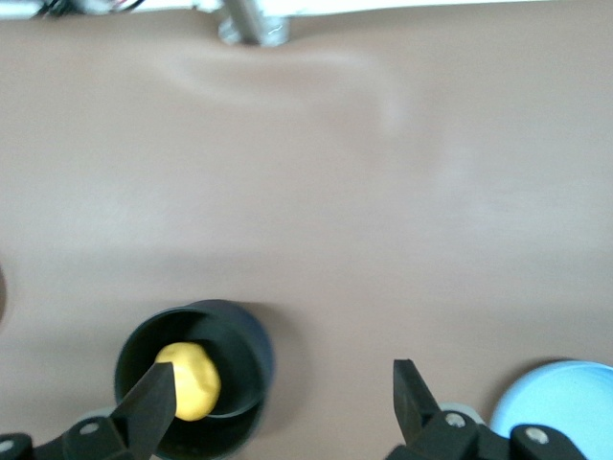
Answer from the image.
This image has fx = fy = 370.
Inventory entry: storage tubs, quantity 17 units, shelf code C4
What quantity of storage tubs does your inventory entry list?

The entry lists 17 units of storage tubs.

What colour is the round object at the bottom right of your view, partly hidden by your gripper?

It is light blue.

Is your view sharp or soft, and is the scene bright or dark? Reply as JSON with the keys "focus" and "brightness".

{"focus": "soft", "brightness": "bright"}

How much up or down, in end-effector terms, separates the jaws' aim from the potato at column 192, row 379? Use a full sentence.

Relative to where the jaws point in the wrist view, the potato at column 192, row 379 is 14.7 cm down.

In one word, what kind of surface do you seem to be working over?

Tabletop

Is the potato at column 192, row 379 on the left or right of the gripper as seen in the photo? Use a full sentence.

For alignment with the potato at column 192, row 379, the direction of travel is left.

